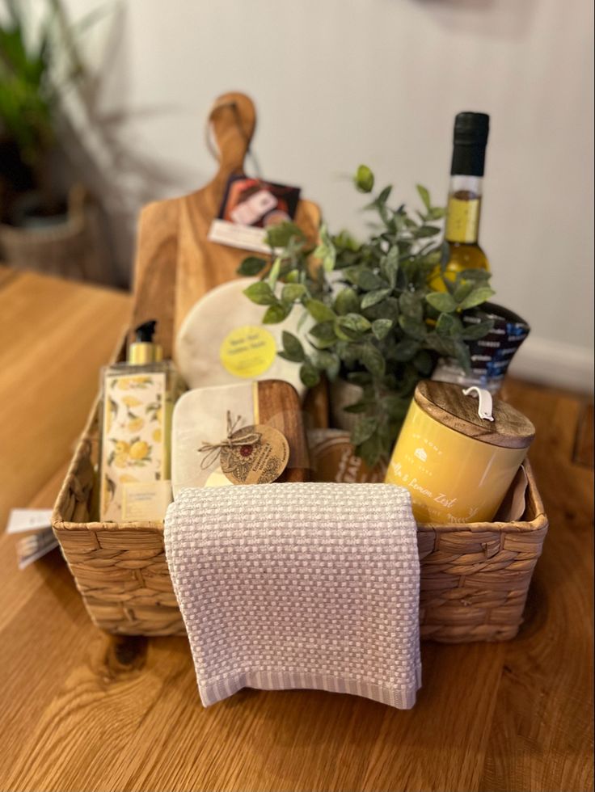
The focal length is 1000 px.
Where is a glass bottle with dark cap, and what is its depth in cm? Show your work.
Location: (465, 196)
Opposite edges: (444, 290), (473, 112)
Apparent size = sqrt((473 - 444)^2 + (290 - 112)^2) = 180 px
Actual size ≈ 15.3 cm
Distance from the camera = focal length * actual size / apparent size = 1000 * 15.3 / 180 = 85.0 cm
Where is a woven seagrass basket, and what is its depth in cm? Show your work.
Location: (137, 550)
Opposite edges: (133, 308), (436, 639)
Apparent size = sqrt((436 - 133)^2 + (639 - 308)^2) = 449 px
Actual size ≈ 36.0 cm
Distance from the camera = focal length * actual size / apparent size = 1000 * 36.0 / 449 = 80.2 cm
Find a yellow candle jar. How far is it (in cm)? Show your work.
Location: (457, 453)
Opposite edges: (425, 521), (487, 392)
Apparent size = sqrt((487 - 425)^2 + (521 - 392)^2) = 143 px
Actual size ≈ 10.9 cm
Distance from the camera = focal length * actual size / apparent size = 1000 * 10.9 / 143 = 76.2 cm
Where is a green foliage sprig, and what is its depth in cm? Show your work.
Location: (371, 309)
Opposite edges: (356, 173), (398, 432)
Apparent size = sqrt((398 - 356)^2 + (432 - 173)^2) = 262 px
Actual size ≈ 22.7 cm
Distance from the camera = focal length * actual size / apparent size = 1000 * 22.7 / 262 = 86.6 cm
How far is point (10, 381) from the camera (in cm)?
109.3
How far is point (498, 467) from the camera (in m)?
0.755
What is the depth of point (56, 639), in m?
0.830
